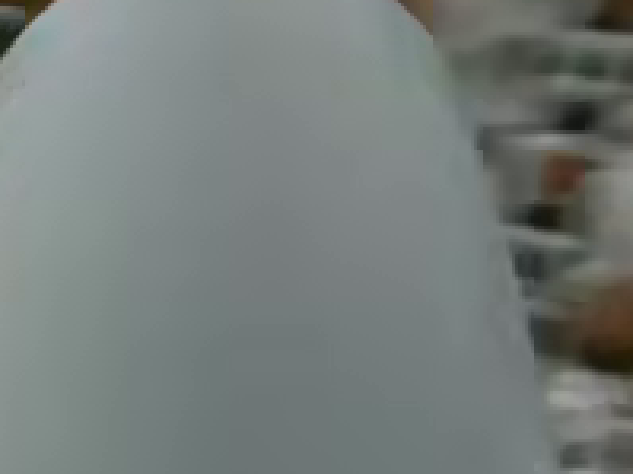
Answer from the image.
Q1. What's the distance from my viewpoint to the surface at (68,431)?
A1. I'd say 7.1 centimetres.

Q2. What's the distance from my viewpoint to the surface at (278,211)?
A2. I'd say 8.4 centimetres.

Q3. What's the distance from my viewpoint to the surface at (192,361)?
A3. I'd say 7.3 centimetres.

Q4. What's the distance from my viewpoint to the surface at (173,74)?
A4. I'd say 9.6 centimetres.

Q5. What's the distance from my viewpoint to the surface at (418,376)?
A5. I'd say 7.7 centimetres.

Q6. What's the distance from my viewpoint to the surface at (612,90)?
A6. I'd say 33.3 centimetres.

